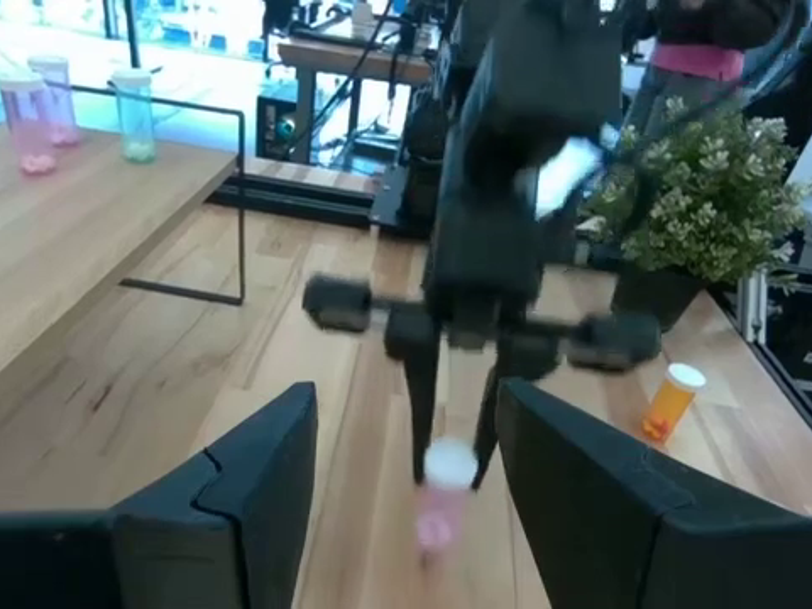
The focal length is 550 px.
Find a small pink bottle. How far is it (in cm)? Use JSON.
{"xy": [48, 65], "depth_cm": 38.7}
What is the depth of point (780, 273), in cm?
61.6
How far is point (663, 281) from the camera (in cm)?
53.1
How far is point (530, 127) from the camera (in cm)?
22.5
